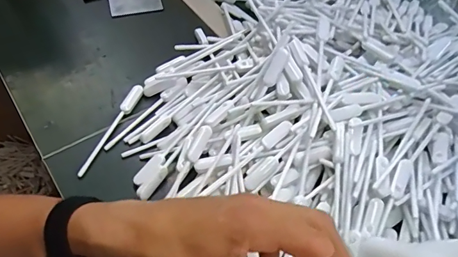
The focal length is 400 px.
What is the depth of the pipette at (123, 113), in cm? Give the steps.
Endpoints: (141, 85), (78, 178)
Physical span ≈ 13.8 cm
Span in pixels = √((141 − 78)² + (178 − 85)²) = 112 px
Depth = focal length × physical span ÷ span in pixels = 400 × 13.8 ÷ 112 = 49.3 cm
